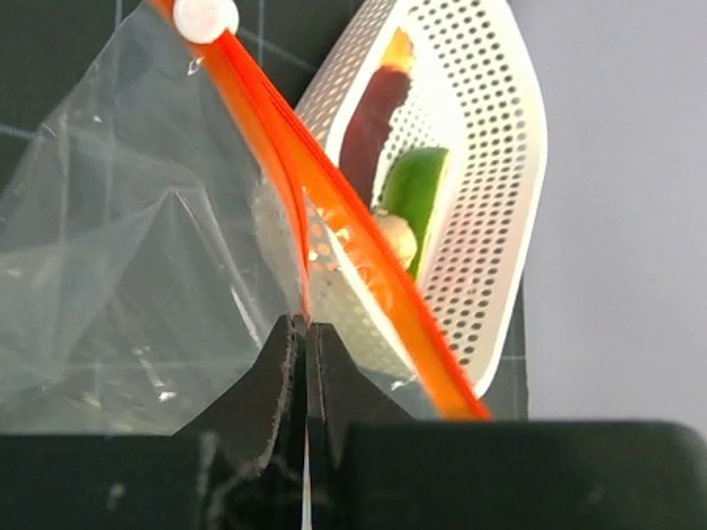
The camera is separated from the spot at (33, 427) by 271mm.
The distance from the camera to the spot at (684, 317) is 700mm.
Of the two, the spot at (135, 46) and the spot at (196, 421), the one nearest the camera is the spot at (196, 421).
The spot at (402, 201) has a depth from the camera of 495mm.
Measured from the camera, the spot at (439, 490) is 33mm away.
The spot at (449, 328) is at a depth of 500mm.
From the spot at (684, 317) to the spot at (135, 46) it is 636mm.
